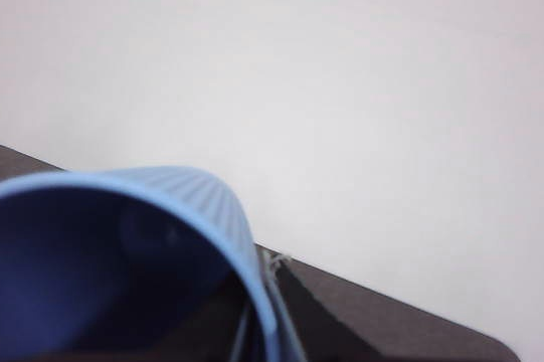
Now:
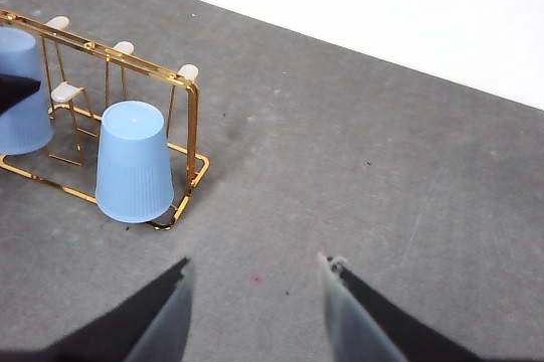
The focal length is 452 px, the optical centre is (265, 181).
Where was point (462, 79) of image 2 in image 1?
[404, 297]
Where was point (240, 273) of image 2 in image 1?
out of view
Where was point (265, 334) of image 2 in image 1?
out of view
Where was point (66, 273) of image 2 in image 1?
out of view
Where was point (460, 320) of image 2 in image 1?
out of view
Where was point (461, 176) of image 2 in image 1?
out of view
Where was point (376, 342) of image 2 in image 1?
on the gripper
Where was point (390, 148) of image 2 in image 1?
hidden
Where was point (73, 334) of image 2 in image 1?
on the gripper
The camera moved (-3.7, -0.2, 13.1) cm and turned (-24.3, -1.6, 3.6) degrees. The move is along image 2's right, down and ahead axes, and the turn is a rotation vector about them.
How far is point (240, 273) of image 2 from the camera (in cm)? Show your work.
Same point in image 1: out of view, so can't triangulate
Estimated depth ≈ 50.4 cm
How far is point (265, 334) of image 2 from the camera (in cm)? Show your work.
Same point in image 1: out of view, so can't triangulate
Estimated depth ≈ 46.5 cm
